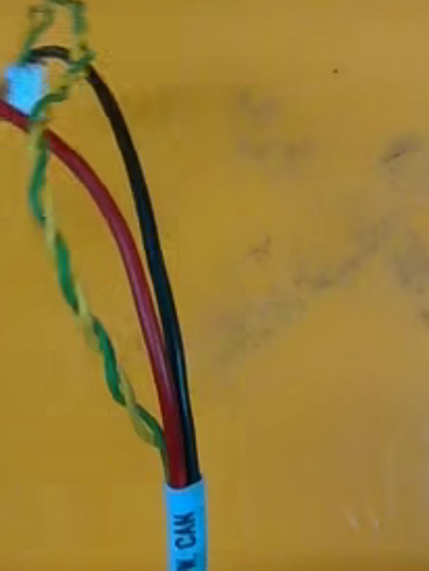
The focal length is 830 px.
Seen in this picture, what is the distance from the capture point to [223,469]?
218 millimetres

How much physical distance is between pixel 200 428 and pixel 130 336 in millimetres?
31

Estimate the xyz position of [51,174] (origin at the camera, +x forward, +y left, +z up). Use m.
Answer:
(0.184, 0.037, 0.025)

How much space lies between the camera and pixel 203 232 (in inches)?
7.60

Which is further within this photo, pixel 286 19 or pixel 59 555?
pixel 59 555

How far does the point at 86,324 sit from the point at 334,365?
0.063 m

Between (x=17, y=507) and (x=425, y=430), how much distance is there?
108mm

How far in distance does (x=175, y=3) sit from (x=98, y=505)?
0.420ft

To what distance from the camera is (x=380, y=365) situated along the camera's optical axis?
0.211 metres

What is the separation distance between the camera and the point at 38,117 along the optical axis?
179mm

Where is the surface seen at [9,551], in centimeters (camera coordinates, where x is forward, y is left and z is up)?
(22.1, 5.4, -7.0)

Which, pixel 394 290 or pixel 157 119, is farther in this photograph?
pixel 394 290

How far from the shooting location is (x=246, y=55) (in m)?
0.179

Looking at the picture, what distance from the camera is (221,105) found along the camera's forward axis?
18.3 cm

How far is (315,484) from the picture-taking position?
22.2cm

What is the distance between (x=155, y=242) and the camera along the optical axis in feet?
0.633

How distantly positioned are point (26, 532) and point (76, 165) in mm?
100

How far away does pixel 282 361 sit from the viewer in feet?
0.681

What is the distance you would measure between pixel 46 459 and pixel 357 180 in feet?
0.342

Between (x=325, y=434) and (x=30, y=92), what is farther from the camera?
(x=325, y=434)

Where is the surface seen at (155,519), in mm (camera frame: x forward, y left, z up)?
(221, 16, -61)
